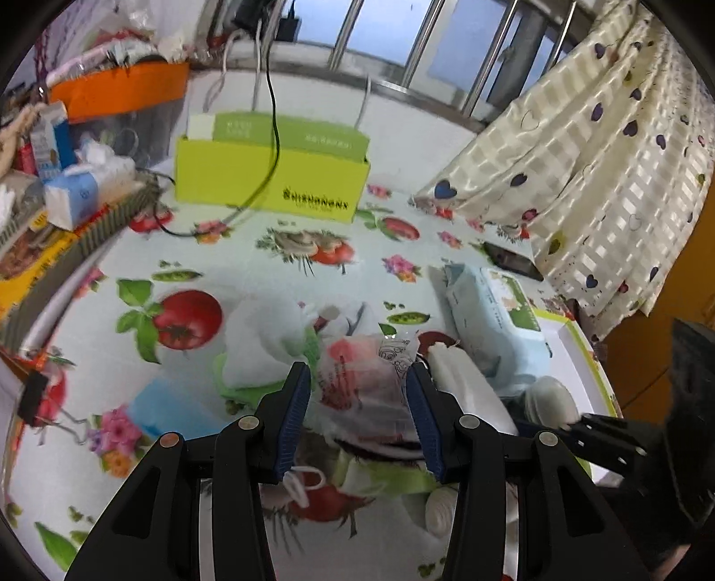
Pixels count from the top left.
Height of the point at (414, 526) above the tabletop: 0 cm.
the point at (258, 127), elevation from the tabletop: 12 cm.
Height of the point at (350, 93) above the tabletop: 18 cm.
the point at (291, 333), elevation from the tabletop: 5 cm.
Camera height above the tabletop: 19 cm.
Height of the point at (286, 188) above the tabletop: 4 cm.
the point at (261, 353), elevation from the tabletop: 4 cm.
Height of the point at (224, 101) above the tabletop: 12 cm.
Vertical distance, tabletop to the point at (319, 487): 0 cm.
